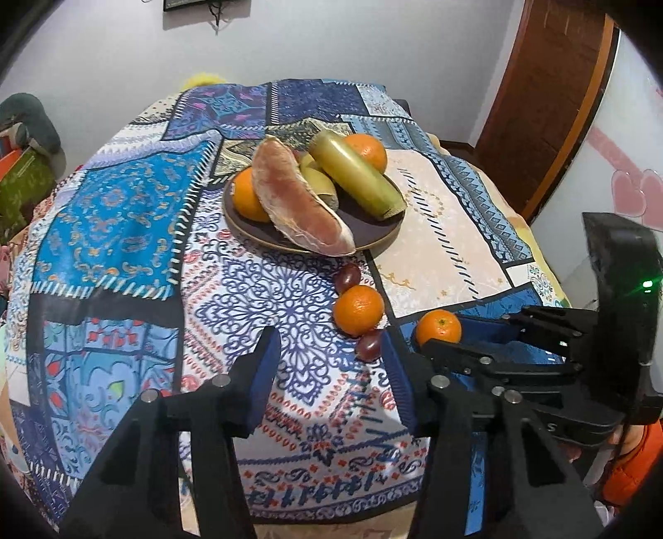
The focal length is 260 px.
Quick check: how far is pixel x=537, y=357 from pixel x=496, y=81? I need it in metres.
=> 2.26 m.
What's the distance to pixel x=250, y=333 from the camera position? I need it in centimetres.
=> 17 cm.
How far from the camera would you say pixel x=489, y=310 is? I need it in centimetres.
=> 22 cm.
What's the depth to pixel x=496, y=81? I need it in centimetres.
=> 132 cm.
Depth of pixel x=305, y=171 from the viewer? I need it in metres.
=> 0.26 m.
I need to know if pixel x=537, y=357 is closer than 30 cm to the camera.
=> Yes.
